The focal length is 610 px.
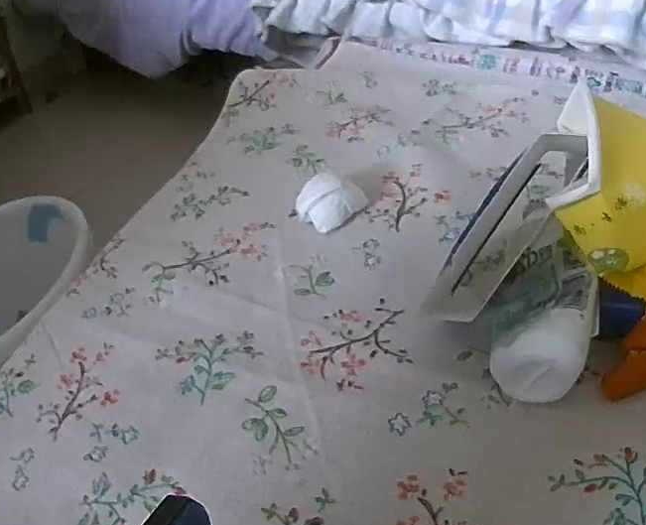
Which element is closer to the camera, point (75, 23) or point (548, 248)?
point (548, 248)

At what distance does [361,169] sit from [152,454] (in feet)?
0.759

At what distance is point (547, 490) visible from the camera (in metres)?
0.209

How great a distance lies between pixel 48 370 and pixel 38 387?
12 millimetres

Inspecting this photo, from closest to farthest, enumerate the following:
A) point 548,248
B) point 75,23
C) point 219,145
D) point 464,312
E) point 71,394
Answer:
1. point 464,312
2. point 548,248
3. point 71,394
4. point 219,145
5. point 75,23

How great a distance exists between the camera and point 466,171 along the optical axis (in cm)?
38.2

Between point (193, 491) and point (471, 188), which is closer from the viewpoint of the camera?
point (193, 491)

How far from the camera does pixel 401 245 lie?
339mm

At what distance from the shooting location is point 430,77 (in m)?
0.495

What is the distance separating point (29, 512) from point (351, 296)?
196 millimetres

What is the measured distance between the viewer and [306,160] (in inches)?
16.97

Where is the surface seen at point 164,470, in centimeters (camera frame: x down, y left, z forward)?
(8.8, 7.3, 25.4)

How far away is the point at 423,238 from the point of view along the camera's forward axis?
1.112 feet

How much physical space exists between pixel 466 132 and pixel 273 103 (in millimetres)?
178

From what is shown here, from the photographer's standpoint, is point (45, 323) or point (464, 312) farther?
point (45, 323)

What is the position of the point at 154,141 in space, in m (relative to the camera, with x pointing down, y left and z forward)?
(-0.262, 0.374, 1.284)

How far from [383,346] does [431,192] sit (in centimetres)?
12.4

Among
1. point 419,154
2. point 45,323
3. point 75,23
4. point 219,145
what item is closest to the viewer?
point 45,323

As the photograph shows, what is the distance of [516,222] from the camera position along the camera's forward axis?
0.737 ft

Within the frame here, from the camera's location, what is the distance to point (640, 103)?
1.352 feet

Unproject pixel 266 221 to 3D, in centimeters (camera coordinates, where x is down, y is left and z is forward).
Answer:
(-2.5, 3.6, 38.2)

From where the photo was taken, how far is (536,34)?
45.6cm

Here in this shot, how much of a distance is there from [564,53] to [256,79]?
0.867 feet
